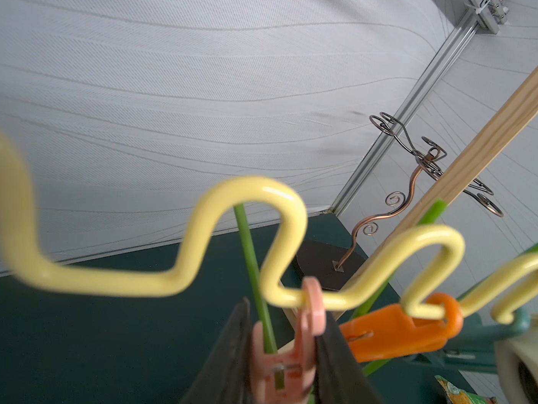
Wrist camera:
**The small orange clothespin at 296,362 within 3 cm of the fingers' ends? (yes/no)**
Yes

